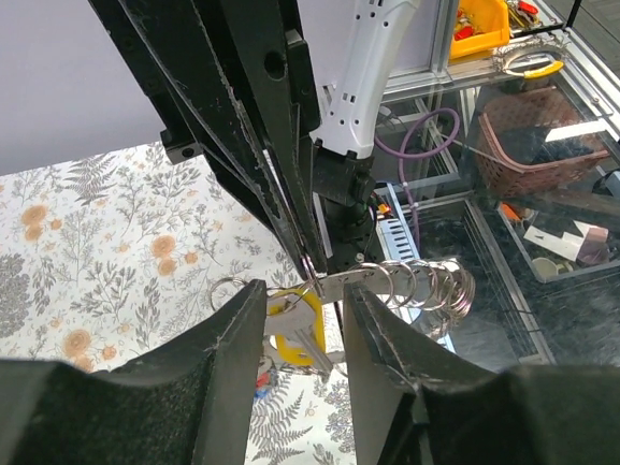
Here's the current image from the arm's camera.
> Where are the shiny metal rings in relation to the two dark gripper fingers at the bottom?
The metal rings are just above and behind the tips of the dark fingers.
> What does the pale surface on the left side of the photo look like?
White with a floral and leaf pattern
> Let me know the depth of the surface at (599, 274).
560 mm
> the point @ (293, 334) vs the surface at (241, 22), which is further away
The point @ (293, 334)
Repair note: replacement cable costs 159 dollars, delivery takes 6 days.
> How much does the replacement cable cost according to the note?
159 dollars
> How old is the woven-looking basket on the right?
The photo can't show how old the basket is, so I can't tell.
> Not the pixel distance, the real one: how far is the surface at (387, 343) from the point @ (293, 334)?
98 mm
